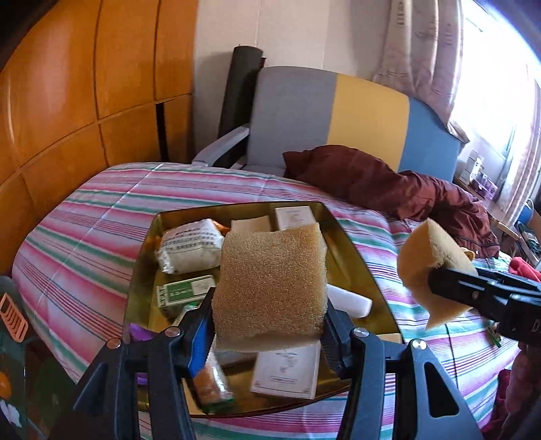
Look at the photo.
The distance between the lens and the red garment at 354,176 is 0.405 meters.
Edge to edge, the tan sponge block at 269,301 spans 0.053 meters.
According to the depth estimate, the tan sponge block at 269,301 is 0.090 meters from the camera.
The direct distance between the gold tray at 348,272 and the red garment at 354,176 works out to 0.236 meters.
